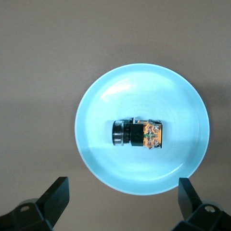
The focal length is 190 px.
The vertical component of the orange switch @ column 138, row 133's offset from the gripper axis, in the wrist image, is 3.3 centimeters up.
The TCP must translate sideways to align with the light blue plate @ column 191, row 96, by 8.6 centimeters to the right.
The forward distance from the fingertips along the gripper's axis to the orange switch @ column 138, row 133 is 8.5 centimeters.
